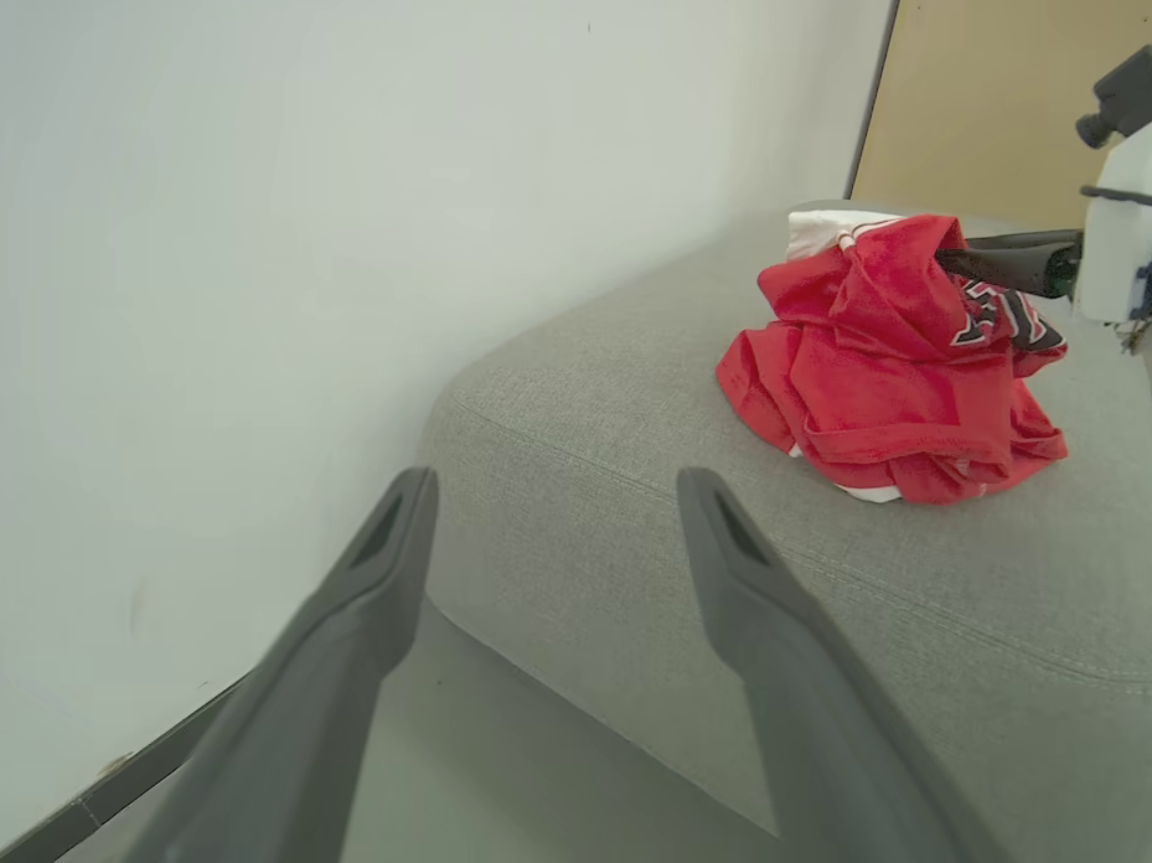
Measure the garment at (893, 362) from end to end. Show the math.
Physical size ≈ 15.7 cm
Edge pixels: (887, 497), (900, 218)
Apparent size = sqrt((900 - 887)^2 + (497 - 218)^2) = 279 px
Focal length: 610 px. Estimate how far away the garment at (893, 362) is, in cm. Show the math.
Distance from the camera = focal length * physical size / apparent size = 610 * 15.7 / 279 = 34.3 cm
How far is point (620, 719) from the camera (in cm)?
45.0
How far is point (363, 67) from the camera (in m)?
0.465
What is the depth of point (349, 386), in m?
0.563
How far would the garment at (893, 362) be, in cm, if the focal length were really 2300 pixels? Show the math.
Distance from the camera = focal length * physical size / apparent size = 2300 * 15.7 / 279 = 129.4 cm
